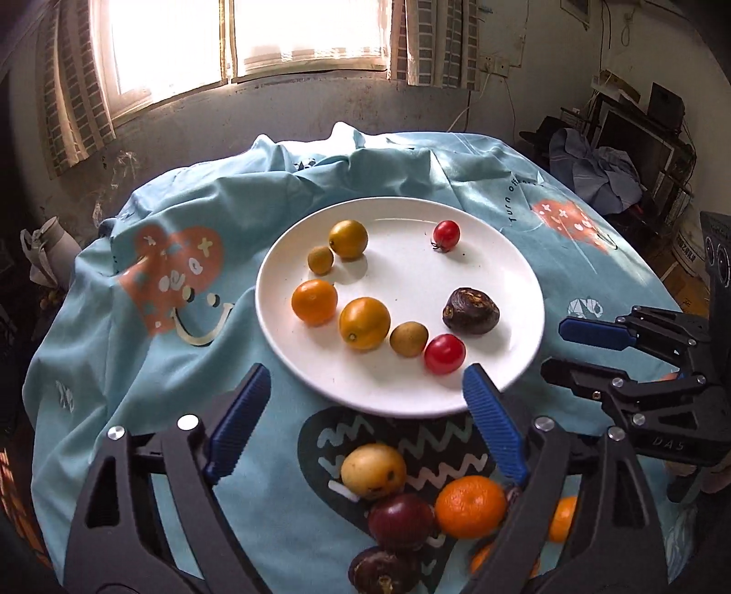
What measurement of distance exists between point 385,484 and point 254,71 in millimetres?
1049

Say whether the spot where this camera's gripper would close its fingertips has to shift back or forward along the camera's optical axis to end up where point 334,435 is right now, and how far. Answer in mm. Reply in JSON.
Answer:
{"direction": "forward", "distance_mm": 43}

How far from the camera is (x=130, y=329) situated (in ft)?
0.618

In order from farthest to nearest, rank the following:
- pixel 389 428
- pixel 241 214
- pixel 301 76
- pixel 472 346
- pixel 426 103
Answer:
1. pixel 426 103
2. pixel 301 76
3. pixel 241 214
4. pixel 472 346
5. pixel 389 428

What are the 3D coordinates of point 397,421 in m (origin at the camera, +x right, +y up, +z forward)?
(0.022, -0.091, 0.178)

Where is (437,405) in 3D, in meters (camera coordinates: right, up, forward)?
(0.046, -0.073, 0.165)

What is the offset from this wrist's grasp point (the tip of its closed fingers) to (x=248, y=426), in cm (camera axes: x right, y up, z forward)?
(-4.3, -1.6, -4.2)

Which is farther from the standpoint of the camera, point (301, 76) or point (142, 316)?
point (301, 76)

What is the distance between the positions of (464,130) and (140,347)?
4.167 ft

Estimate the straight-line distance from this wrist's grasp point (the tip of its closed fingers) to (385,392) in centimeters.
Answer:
6.8

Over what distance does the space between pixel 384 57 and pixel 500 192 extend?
0.743 metres

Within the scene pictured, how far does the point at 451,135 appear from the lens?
55.6 cm

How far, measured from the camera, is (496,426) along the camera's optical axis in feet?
0.257

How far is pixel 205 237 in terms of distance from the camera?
0.266 metres

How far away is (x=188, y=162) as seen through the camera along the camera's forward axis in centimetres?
80.8

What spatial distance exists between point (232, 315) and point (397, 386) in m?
0.150

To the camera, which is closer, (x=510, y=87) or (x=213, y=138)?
(x=213, y=138)

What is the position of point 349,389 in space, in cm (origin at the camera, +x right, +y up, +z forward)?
(-1.0, -6.4, 17.3)

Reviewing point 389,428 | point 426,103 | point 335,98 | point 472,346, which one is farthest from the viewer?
point 426,103

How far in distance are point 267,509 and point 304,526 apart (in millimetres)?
26

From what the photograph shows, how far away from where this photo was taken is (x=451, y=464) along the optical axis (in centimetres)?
15.8

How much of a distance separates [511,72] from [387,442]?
4.647 ft

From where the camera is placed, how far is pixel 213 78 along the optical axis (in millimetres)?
610

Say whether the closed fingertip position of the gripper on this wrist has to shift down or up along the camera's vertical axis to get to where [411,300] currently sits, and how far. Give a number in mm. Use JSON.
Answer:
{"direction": "up", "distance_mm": 25}

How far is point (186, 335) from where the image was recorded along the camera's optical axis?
0.221m

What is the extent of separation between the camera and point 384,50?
2.302 ft

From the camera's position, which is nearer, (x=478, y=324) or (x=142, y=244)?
(x=478, y=324)
